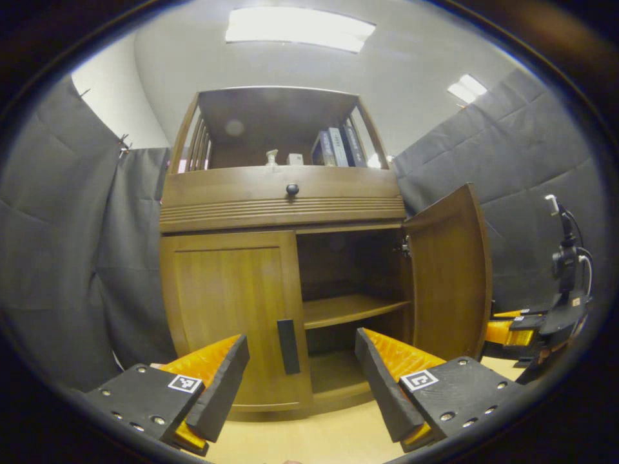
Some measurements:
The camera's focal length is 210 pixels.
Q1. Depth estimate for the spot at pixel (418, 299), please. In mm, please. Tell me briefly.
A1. I'd say 363 mm.

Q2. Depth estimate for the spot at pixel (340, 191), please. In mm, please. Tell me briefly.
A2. I'd say 400 mm.

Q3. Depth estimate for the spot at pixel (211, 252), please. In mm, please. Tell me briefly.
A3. I'd say 312 mm.

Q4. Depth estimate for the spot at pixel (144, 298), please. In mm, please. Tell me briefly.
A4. I'd say 699 mm.

